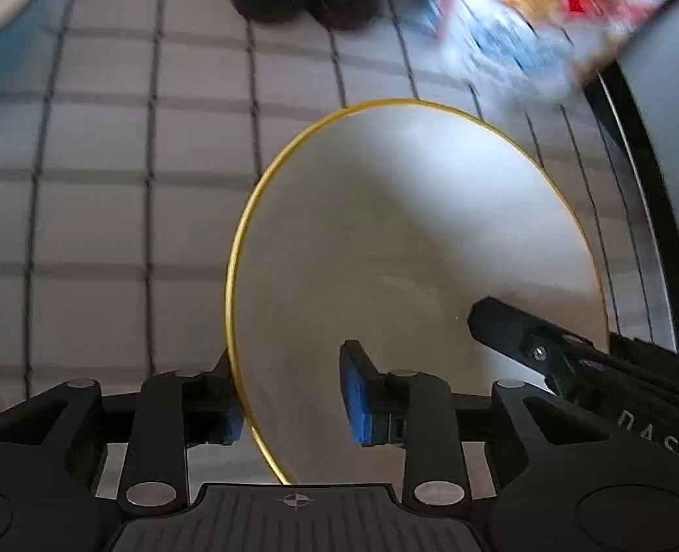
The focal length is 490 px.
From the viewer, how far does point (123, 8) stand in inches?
7.71

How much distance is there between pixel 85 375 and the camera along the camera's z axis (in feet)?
0.512

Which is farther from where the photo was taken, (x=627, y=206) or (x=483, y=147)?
(x=627, y=206)

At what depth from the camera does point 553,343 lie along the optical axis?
0.522 ft

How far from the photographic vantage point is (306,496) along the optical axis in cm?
6.4

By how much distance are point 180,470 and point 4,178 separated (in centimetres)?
15.5

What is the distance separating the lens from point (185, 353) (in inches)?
6.85

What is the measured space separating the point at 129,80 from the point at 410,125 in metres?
0.125

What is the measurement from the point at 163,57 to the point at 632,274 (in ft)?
1.093

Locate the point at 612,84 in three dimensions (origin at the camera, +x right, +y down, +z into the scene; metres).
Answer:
(0.220, -0.144, 0.321)

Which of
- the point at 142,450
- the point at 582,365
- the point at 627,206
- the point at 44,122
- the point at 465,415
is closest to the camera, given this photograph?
the point at 142,450

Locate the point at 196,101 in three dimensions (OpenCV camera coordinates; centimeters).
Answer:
(-6.3, -7.7, 20.1)

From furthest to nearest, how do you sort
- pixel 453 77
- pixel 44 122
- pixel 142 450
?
pixel 453 77 > pixel 44 122 > pixel 142 450

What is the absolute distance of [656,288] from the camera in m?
0.323

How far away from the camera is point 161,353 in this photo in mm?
170

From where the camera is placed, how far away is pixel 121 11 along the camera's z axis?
0.641ft

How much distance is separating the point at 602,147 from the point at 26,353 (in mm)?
393

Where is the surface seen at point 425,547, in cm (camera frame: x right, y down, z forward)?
(1.1, 3.4, 5.4)

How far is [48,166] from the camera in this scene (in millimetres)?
166

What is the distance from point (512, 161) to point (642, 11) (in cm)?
17.4

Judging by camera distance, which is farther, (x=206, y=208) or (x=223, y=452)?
(x=206, y=208)

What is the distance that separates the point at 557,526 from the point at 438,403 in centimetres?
3.9

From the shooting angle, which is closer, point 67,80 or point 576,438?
point 576,438
